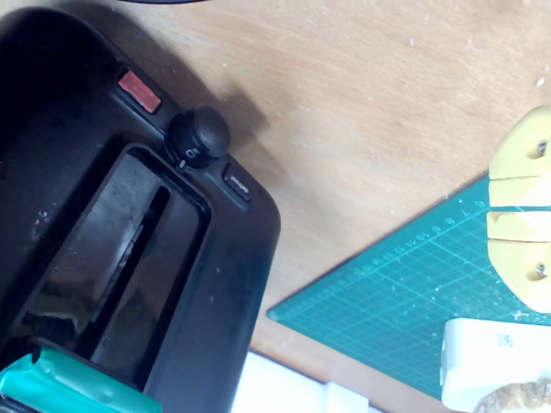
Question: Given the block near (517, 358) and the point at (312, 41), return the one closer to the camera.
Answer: point at (312, 41)

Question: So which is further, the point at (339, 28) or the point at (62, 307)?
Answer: point at (339, 28)

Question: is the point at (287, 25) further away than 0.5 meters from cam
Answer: No

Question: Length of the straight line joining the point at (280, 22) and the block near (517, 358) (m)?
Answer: 0.40

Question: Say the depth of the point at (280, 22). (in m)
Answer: 0.28

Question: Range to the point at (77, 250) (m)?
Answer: 0.22

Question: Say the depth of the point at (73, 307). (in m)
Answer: 0.21

